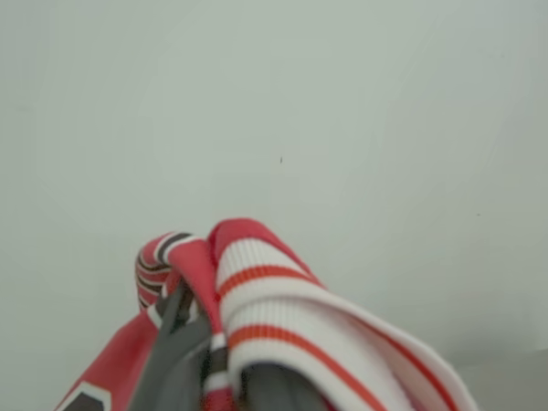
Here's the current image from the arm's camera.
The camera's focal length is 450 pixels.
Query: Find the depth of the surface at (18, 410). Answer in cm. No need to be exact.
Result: ~56 centimetres
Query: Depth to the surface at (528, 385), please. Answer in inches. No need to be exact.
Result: ~28 inches
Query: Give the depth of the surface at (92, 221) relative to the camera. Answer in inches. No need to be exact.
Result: ~21 inches
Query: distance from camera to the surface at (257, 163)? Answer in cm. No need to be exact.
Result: ~66 centimetres
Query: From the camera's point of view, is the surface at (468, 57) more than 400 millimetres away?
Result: yes
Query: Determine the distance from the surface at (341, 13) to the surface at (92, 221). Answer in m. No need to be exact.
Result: ~0.45 metres
